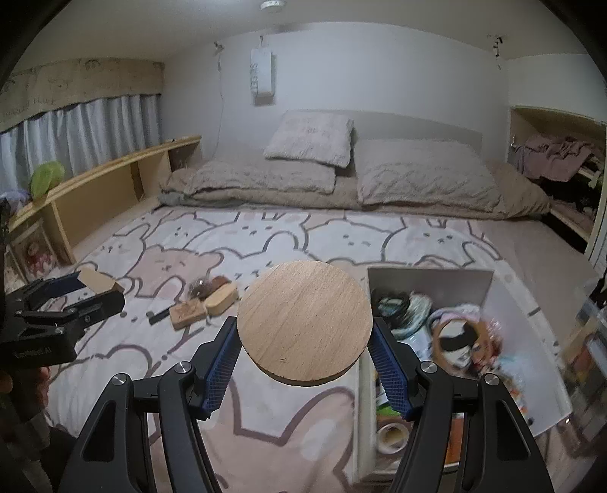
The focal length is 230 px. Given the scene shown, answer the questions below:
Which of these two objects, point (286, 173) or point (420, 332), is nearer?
point (420, 332)

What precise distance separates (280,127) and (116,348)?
1102 mm

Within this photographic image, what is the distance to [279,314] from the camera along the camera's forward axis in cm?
10.7

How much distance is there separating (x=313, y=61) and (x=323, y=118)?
0.384 m

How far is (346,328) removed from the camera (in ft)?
0.336

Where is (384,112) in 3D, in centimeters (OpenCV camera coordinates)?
(42.1, -79.6, 101.9)

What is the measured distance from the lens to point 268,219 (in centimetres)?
82.6

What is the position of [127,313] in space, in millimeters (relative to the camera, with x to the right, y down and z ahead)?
(-418, 122, 424)

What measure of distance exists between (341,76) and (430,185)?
75.5 cm

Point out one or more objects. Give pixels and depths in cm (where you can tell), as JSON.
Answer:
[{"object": "open closet", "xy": [561, 171]}, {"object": "round wooden disc", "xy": [303, 318], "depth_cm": 10.6}, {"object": "white box", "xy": [428, 280], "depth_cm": 36.7}, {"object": "wooden shelf", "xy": [113, 189], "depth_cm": 87.3}]

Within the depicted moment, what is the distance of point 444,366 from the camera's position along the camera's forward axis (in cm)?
23.8

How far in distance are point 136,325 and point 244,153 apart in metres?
0.977

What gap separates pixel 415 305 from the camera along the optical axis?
0.308 meters

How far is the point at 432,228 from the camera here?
2.382 feet

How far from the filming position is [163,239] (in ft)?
2.376

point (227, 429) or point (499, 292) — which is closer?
point (227, 429)

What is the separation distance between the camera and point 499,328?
0.292 m

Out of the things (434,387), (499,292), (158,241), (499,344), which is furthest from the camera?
(158,241)
